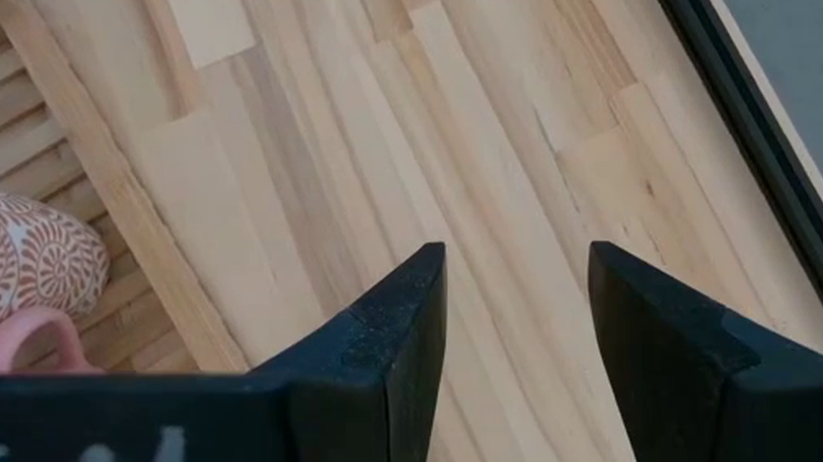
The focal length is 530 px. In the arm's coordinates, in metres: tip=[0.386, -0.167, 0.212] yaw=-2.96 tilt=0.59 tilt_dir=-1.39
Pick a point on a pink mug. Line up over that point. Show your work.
Pink mug: at (35, 317)
Spot straight below the gripper: (491, 283)
Offset right in the image ≈ -0.210 m
Offset up in the image ≈ -0.018 m
Image right, in the arm's axes = (cos(yaw), sin(yaw)) = (cos(-2.96), sin(-2.96)) = (-0.984, -0.181)
Image up, in the arm's axes = (-sin(yaw), cos(yaw)) = (0.181, -0.984)
Move = offset right × image right + offset up × image up = -0.210 × (-0.984, -0.181) + (-0.018) × (0.181, -0.984) = (0.203, 0.056) m
Goal = tip + move = (0.386, -0.167) + (0.203, 0.056) = (0.589, -0.111) m
Distance to move = √(0.203² + 0.056²) = 0.211 m
Lined up before moving (within 0.02 m)? 0.211 ≥ 0.02, so no
